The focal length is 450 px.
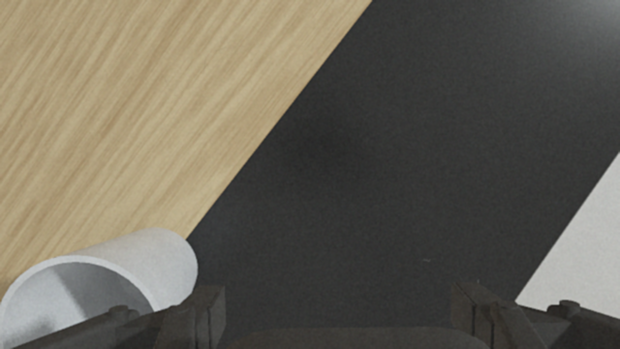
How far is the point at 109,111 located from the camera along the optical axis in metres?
0.29

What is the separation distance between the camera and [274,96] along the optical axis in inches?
11.42

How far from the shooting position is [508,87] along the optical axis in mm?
288

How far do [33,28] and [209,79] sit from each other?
0.12m

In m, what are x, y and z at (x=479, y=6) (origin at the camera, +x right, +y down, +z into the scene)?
(0.105, -0.105, 0.282)

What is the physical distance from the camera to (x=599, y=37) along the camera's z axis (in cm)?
28.4

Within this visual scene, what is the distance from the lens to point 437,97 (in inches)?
11.40

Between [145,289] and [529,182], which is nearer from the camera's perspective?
[145,289]

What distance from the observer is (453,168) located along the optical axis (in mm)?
295

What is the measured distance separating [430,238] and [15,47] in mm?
295

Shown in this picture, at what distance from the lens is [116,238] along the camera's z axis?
0.25 m

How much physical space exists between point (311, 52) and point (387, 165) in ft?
0.29

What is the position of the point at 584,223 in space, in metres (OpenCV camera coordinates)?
(0.611, 0.109, 1.009)

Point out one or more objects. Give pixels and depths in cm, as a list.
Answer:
- cup (98, 286): 28.1 cm

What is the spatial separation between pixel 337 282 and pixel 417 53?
0.519 feet

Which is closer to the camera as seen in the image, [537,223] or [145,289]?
[145,289]

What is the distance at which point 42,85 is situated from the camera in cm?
29.1
